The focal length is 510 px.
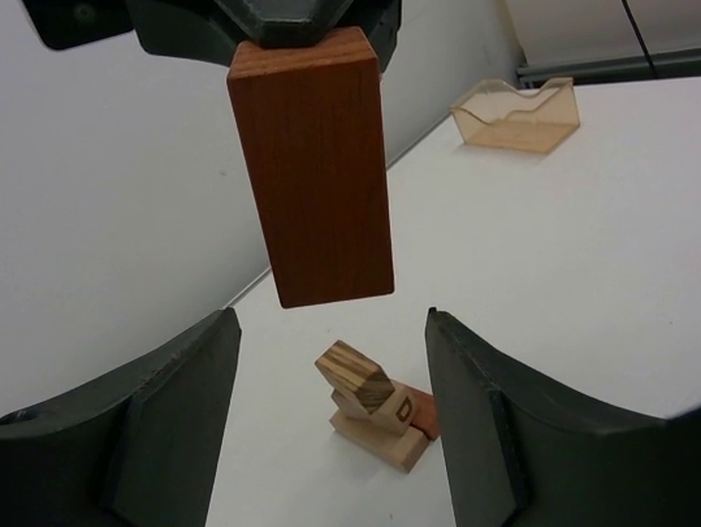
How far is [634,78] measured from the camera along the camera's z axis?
0.884 metres

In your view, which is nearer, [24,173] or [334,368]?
[334,368]

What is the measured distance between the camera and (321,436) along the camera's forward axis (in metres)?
0.455

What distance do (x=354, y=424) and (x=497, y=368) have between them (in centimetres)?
35.3

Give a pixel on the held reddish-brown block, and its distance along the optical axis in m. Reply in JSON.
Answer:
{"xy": [314, 171], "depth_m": 0.111}

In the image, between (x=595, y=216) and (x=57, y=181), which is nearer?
(x=595, y=216)

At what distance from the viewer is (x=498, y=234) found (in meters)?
0.562

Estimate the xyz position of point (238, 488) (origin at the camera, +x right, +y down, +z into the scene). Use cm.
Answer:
(-10.0, 20.1, 45.4)

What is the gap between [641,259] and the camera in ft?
1.448

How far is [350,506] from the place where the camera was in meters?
0.388

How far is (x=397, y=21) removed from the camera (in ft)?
0.608

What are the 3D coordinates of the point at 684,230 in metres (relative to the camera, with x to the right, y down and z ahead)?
(0.294, -0.029, 0.444)

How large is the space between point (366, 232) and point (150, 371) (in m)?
0.056

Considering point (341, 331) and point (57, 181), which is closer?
point (341, 331)

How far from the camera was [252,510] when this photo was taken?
427 millimetres

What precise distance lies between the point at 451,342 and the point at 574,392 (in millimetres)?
35

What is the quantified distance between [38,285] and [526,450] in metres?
0.696

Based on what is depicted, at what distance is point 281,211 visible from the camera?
0.382ft
